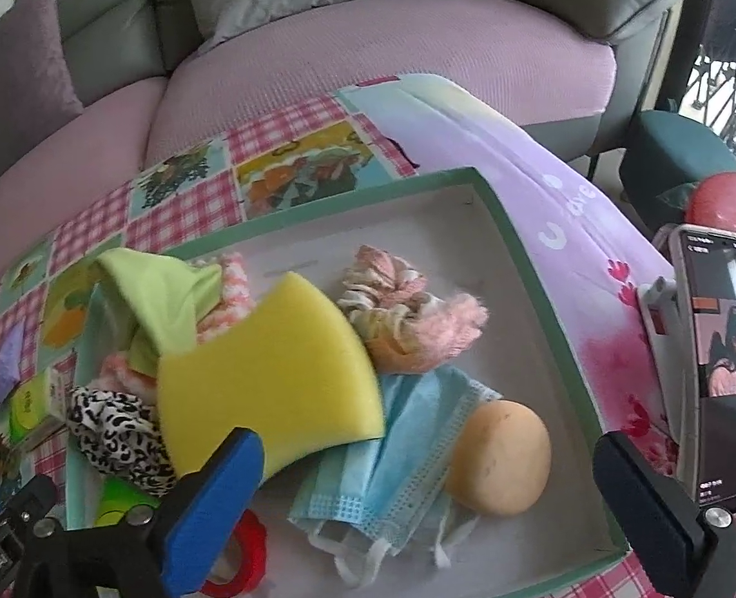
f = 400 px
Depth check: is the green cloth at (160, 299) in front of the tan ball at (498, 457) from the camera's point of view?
no
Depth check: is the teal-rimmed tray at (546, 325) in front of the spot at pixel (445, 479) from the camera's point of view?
no
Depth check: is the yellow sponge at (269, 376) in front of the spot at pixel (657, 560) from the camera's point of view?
no
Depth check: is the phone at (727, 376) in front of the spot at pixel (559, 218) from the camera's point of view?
yes
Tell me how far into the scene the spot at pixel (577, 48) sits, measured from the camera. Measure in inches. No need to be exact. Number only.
20
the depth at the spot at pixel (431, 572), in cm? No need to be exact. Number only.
15
